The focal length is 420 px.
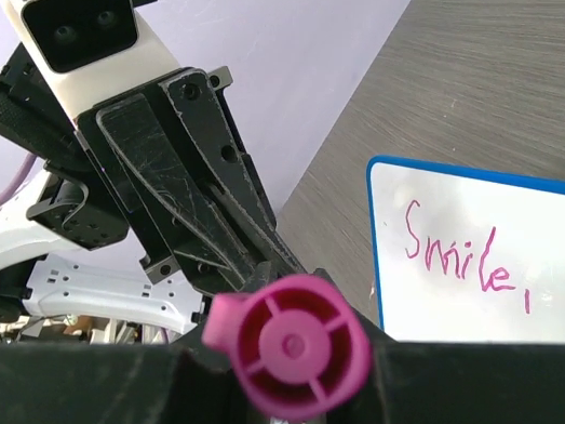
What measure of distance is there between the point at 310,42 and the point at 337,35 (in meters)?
0.05

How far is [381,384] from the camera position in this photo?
3.7 centimetres

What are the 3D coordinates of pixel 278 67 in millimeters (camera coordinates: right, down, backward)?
(-7, -245, -723)

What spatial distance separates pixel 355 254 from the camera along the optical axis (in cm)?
55.3

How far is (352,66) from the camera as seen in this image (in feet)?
2.46

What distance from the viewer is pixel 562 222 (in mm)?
201

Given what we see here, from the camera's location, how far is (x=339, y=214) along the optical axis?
2.030 ft

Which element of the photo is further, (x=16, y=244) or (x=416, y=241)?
(x=16, y=244)

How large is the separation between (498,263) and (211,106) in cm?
18.3

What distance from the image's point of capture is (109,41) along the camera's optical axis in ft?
0.63

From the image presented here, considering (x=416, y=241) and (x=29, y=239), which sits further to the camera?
(x=29, y=239)

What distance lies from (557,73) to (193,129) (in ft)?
1.24

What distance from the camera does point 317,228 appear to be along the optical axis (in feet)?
2.16

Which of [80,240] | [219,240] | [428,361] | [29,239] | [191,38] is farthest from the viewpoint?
[191,38]

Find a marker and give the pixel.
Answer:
(291, 345)

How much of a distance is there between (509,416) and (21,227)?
1.314 ft

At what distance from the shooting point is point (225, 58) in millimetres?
700

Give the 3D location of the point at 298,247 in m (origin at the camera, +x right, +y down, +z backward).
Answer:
(0.027, 0.057, -0.686)
